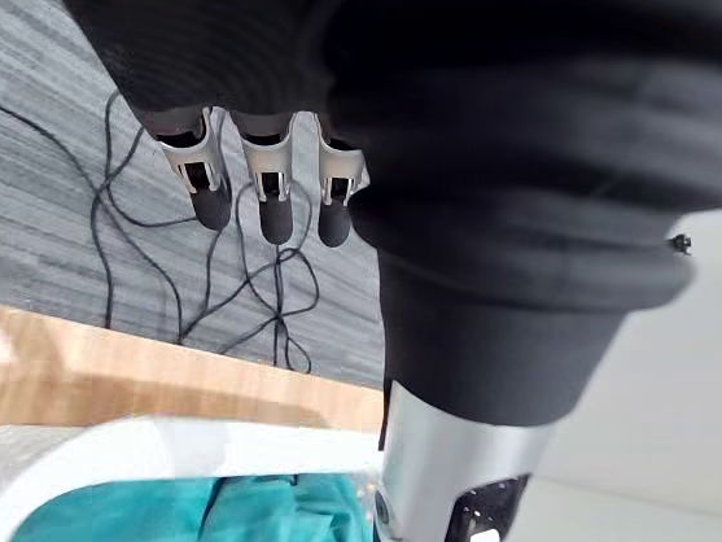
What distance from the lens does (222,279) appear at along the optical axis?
765mm

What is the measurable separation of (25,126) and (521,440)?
2.398 ft

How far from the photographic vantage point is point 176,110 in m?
0.10

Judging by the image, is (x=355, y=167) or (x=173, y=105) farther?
(x=355, y=167)

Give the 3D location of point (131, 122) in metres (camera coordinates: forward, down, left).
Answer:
(0.664, -0.249, 0.386)

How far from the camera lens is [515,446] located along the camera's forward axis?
0.07 meters

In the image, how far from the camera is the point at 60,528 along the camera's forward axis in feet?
0.27

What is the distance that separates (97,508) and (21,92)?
0.69 m

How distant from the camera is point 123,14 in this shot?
6.5cm

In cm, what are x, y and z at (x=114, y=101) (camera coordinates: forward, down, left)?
(64.5, -27.5, 40.2)

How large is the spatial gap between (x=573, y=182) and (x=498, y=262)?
0.01 metres

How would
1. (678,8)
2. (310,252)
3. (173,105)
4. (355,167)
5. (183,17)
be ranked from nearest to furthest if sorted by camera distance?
(678,8), (183,17), (173,105), (355,167), (310,252)

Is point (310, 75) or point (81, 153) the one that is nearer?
point (310, 75)

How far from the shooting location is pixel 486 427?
64 millimetres

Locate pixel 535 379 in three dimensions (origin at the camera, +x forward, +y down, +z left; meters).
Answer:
(0.061, 0.017, -0.027)

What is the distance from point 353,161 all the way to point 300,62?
0.254ft

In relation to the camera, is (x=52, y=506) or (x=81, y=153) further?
(x=81, y=153)

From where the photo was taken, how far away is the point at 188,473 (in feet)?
0.42

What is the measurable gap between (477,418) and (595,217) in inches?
1.40

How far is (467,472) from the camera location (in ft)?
0.23

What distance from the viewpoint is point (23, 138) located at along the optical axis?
0.55 m

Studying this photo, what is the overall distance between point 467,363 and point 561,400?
0.063 feet

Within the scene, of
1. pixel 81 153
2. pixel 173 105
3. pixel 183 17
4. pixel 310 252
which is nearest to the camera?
pixel 183 17
